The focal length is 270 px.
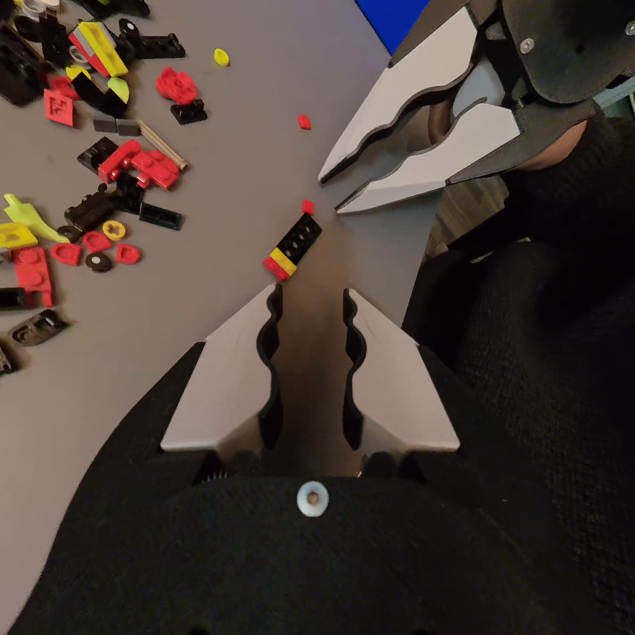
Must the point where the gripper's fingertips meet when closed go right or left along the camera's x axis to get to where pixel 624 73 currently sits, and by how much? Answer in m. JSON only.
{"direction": "right", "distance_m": 0.144}

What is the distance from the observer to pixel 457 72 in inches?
5.39

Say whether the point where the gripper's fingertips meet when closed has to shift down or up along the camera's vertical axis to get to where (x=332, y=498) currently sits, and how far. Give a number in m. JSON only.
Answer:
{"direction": "down", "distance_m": 0.049}

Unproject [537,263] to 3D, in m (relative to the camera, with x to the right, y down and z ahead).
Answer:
(0.189, -0.047, 0.229)

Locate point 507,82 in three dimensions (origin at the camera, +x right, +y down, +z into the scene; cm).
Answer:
(10.2, -12.7, 14.4)

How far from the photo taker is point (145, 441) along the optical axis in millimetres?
64

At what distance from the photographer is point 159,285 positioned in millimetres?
121

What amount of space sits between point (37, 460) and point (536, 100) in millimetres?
266

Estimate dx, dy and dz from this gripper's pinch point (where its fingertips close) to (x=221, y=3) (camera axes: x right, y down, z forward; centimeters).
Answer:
(-5.8, -17.7, 0.9)

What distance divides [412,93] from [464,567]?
190 millimetres

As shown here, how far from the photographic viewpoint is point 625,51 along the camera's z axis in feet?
0.400

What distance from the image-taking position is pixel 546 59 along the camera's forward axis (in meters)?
0.127

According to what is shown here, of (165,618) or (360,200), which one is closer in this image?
(165,618)

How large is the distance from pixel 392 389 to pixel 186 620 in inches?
2.39

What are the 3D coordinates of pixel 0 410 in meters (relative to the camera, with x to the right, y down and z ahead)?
(-0.105, 0.031, 0.088)

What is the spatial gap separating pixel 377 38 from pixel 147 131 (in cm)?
26.3

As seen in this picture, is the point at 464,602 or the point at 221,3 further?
the point at 221,3

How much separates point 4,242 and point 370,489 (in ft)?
0.443

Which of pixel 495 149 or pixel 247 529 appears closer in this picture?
pixel 247 529

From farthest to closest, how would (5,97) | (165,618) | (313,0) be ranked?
(313,0)
(5,97)
(165,618)

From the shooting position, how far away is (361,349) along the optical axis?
0.095 meters

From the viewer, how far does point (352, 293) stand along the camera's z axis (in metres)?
0.128

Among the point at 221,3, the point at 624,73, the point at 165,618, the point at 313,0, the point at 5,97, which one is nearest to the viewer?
the point at 165,618

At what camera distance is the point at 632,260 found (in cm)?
19.9

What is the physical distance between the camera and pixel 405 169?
0.153 m

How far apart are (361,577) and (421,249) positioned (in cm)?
24.3

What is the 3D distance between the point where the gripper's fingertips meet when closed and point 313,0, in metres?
0.244
